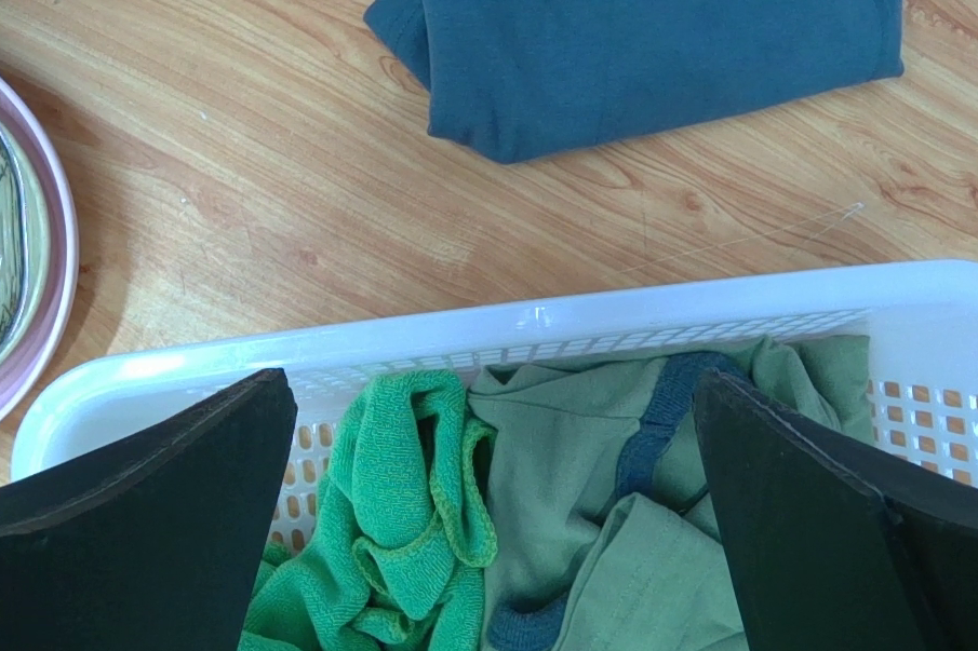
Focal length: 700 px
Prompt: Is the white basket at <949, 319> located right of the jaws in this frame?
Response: yes

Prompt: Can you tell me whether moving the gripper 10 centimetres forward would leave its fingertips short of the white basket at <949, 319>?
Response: no

